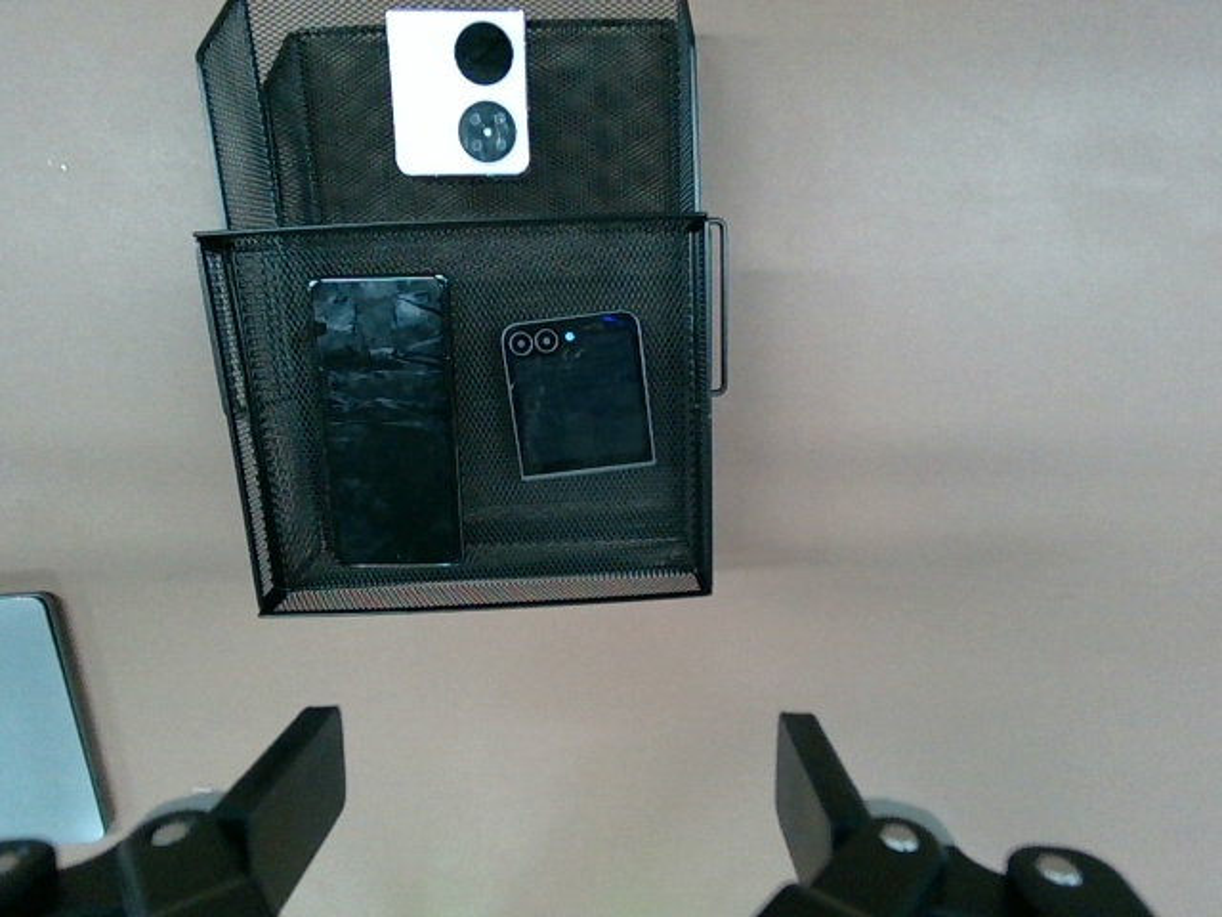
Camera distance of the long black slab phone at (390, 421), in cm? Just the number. 38.7
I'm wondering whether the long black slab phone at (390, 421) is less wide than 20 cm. yep
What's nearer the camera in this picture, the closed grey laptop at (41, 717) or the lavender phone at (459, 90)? lavender phone
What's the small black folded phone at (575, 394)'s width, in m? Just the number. 0.070
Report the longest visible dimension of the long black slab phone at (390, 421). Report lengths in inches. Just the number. 6.1
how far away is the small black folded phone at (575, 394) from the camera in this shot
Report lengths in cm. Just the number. 38.6
